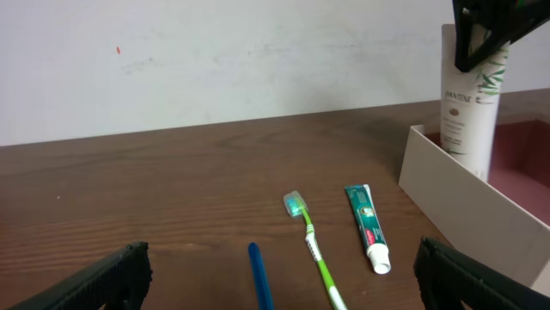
Operator: Which way, rightward or leftward in the camera's view, must the white Pantene tube located at [470, 89] be slid to knock into the small toothpaste tube located at [357, 192]?
A: leftward
B: rightward
Robot: A
Operator: If this shot were printed on clear film and looked at from the front, would the small toothpaste tube located at [357, 192] appear on the left or right of the white Pantene tube located at [470, 89]?
A: right
B: left
Robot: B
